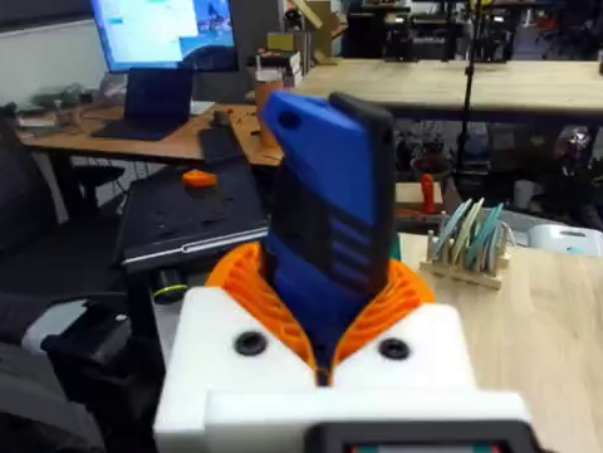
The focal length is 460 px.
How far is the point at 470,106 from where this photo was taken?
1.972 m

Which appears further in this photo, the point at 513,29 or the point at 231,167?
the point at 513,29

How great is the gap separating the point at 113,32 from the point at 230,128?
802 millimetres

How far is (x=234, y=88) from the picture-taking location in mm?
2152

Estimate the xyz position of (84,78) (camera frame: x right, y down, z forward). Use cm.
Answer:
(-136.1, -93.0, 290.5)

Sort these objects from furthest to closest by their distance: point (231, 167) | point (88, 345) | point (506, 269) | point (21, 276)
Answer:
point (21, 276) → point (231, 167) → point (506, 269) → point (88, 345)

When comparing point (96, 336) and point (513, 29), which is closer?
point (96, 336)

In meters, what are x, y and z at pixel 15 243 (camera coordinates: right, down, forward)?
(-1.065, 0.063, 1.736)

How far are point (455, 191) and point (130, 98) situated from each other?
1555 mm

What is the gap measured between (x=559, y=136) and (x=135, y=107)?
86.29 inches

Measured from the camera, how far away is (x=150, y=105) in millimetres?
2028

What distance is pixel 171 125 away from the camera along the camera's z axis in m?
1.929

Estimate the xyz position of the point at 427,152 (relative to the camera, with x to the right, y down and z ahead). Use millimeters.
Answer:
(801, -467, 2895)

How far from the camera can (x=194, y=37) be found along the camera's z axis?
198.7cm

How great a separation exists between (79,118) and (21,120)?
256 millimetres

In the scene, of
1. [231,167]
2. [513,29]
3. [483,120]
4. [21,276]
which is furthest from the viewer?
[513,29]

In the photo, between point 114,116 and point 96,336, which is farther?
point 114,116

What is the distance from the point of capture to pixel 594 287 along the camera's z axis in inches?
26.76

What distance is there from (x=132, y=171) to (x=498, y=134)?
86.38 inches

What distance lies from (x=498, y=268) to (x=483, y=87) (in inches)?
66.98

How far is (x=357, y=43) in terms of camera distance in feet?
13.189

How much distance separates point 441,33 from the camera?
3.496 m

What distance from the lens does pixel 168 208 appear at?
3.241ft
